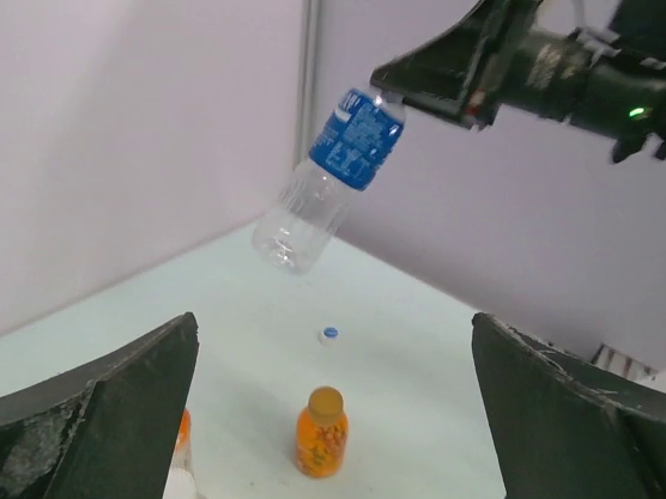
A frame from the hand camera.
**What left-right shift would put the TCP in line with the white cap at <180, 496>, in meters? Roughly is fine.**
For the white cap at <180, 496>: 0.11 m to the left.

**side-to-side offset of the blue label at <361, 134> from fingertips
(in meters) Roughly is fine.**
Around 0.02 m to the right.

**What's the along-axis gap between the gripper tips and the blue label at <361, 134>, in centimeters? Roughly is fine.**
26 cm or so.

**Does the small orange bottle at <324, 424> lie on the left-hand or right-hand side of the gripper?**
Hmm, left.

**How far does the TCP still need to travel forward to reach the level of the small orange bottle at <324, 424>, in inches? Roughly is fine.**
The small orange bottle at <324, 424> is 5 in ahead.

